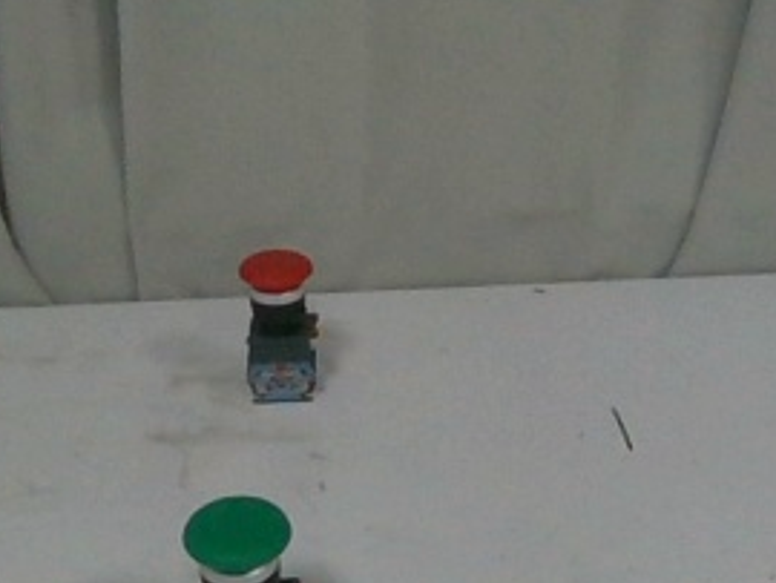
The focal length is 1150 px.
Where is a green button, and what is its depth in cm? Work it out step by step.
Location: (234, 535)
Edges: (185, 535), (288, 535)
Size in the image = 288 - 185 = 103 px
Real size ≈ 3.6 cm
Distance = focal length * real size / size in the image = 1150 * 3.6 / 103 = 40.2 cm
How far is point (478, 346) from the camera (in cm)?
65.1
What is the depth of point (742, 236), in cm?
69.6
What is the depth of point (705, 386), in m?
0.611
